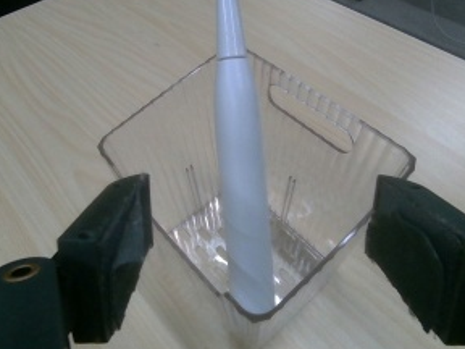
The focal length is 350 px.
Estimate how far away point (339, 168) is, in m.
0.174
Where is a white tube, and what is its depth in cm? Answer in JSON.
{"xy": [238, 112], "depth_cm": 16.4}
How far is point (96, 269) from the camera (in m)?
0.065
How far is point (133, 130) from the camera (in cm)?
17.1
